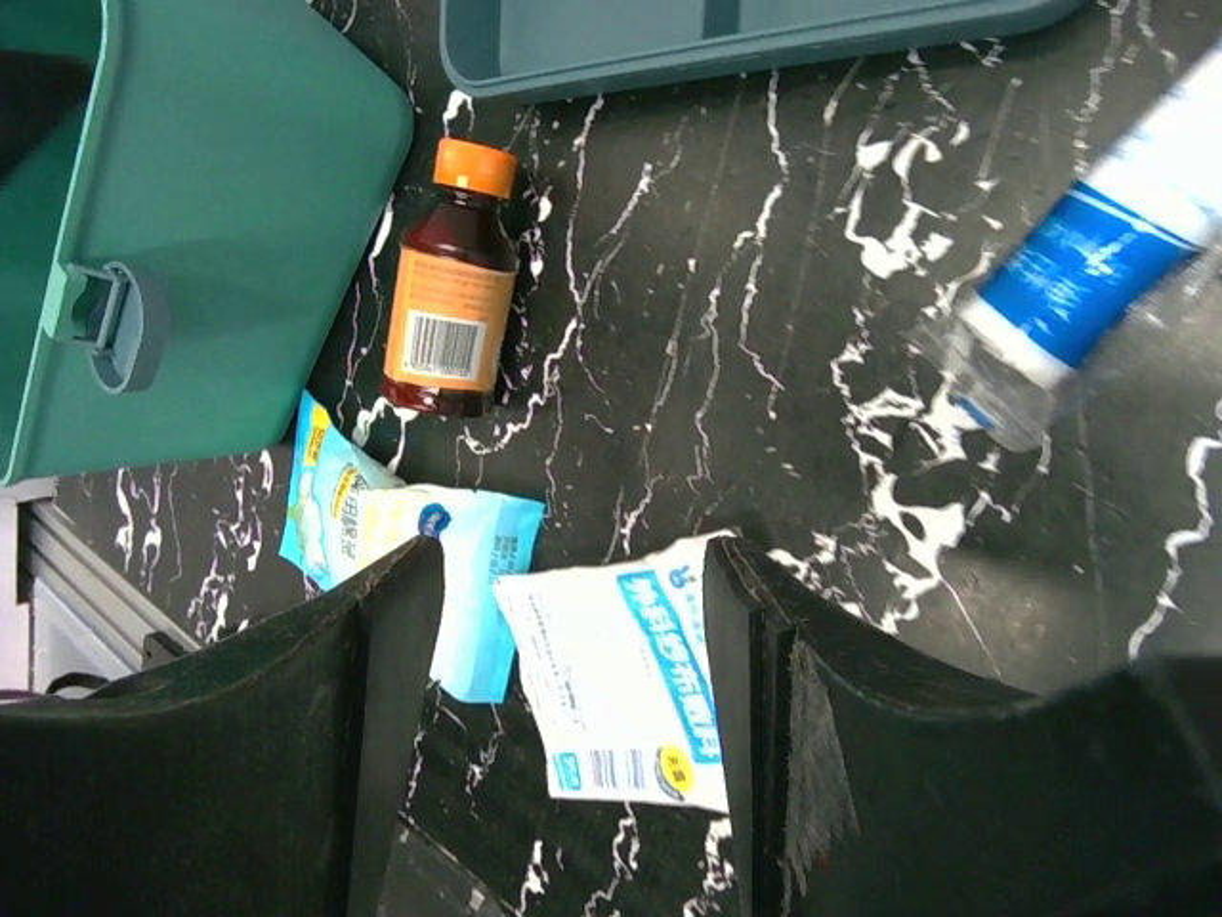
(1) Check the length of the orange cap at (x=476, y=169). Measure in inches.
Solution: 1 inch
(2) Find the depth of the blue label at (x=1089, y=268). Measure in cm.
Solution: 17 centimeters
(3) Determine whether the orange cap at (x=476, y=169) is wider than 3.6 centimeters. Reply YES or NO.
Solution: NO
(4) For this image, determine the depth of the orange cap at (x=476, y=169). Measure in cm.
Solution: 27 centimeters
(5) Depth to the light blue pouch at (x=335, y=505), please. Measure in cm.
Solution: 34 centimeters
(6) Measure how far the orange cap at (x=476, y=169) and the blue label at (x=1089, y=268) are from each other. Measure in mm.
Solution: 194 millimeters
